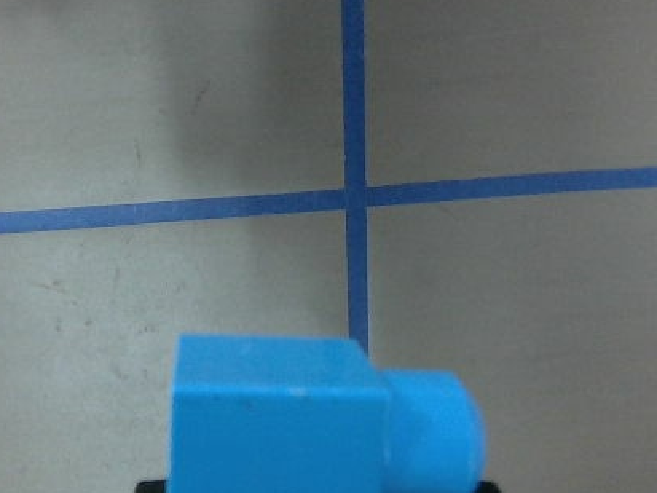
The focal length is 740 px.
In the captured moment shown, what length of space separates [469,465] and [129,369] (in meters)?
0.254

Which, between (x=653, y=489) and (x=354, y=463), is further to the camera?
(x=653, y=489)

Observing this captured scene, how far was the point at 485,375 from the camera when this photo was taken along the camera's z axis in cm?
38.5

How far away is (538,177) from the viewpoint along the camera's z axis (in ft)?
1.185

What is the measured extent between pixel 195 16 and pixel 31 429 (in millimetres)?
216

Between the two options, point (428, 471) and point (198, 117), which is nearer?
point (428, 471)

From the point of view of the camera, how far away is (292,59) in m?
0.330

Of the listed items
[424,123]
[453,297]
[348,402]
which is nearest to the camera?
[348,402]

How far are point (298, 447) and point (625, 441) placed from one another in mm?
332

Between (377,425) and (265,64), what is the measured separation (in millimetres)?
234

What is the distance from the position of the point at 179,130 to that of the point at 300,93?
0.057 meters

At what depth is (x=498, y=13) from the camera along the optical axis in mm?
338

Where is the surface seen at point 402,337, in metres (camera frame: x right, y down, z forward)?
(0.037, 0.045, 0.373)

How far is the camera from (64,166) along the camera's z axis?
328 mm

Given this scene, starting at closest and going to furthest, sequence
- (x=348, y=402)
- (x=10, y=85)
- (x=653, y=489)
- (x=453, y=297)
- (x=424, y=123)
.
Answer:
(x=348, y=402), (x=10, y=85), (x=424, y=123), (x=453, y=297), (x=653, y=489)

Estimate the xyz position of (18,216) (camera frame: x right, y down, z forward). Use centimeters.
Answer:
(-14.3, -1.4, 33.1)

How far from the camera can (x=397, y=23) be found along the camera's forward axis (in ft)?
1.092

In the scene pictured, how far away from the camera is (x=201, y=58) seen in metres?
0.325

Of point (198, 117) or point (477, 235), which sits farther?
point (477, 235)

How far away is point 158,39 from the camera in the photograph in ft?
1.048

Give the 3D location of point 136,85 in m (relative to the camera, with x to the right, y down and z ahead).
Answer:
(-0.085, -0.072, 0.324)

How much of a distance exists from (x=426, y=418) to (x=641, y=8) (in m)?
0.281

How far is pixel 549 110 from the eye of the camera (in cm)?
35.3
